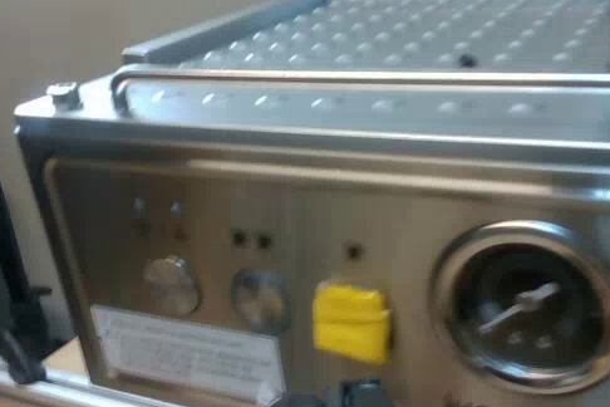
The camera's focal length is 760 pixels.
The round gauge near x=530, y=308 measures 4.7 centimeters across.
The estimated distance from the round gauge near x=530, y=308 to the espresso machine near x=432, y=189 is 3.8 centimeters.
From where the picture was taken, the round gauge near x=530, y=308 is about 18.6 centimeters away.
In camera coordinates, the espresso machine has a depth of 18.3 centimeters.
